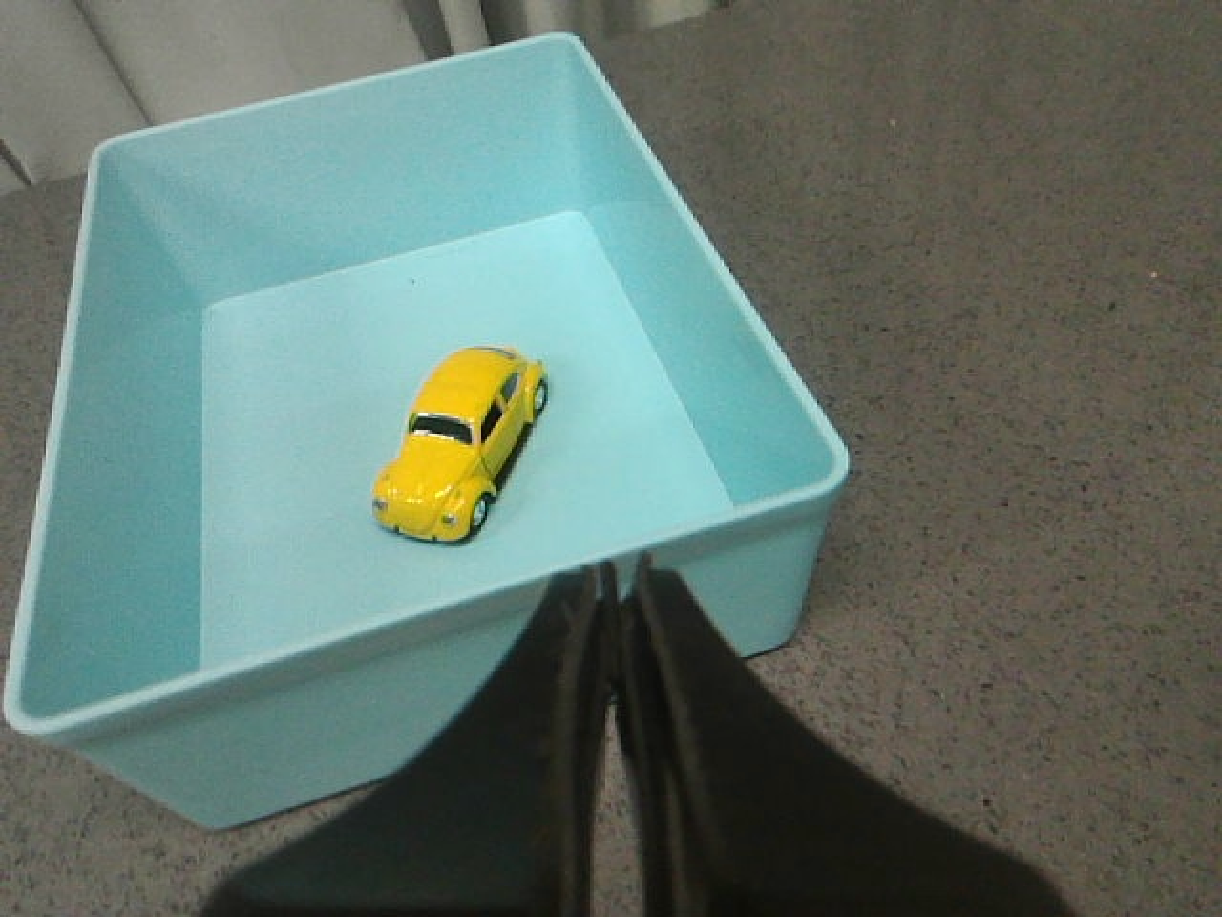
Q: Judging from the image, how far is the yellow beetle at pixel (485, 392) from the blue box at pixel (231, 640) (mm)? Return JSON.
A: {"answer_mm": 138}
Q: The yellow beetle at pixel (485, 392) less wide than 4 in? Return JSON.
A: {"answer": true}
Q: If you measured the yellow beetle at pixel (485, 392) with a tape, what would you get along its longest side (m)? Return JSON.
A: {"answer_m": 0.092}
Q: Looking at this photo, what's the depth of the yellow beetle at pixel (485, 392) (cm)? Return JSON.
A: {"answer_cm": 39.2}
